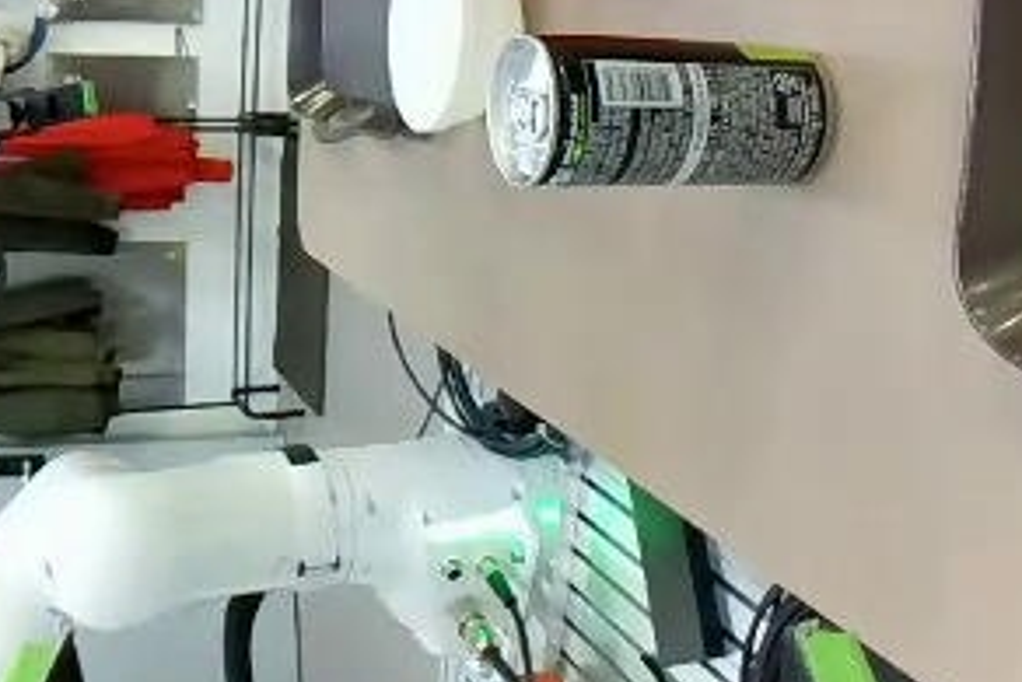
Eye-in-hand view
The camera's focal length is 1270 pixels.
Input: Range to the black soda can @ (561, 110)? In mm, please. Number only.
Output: 396
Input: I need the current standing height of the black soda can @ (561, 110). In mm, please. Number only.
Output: 114
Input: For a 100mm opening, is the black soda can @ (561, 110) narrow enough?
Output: yes
